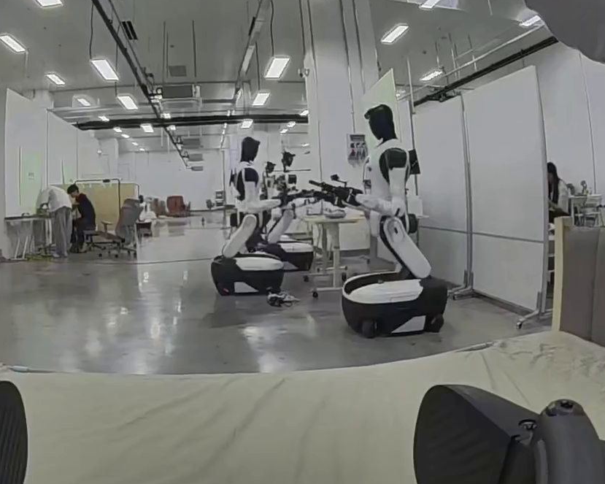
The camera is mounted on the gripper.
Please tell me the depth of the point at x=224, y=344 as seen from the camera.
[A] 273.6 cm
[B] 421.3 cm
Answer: A
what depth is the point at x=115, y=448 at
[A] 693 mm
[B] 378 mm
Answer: A
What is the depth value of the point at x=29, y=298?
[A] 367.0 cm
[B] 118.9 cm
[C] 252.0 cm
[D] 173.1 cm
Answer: A
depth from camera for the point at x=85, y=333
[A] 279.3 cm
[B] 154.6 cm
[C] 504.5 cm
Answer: A
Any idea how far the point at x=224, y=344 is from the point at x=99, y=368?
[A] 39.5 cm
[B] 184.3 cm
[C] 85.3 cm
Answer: C
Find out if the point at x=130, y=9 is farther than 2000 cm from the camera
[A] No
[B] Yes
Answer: A
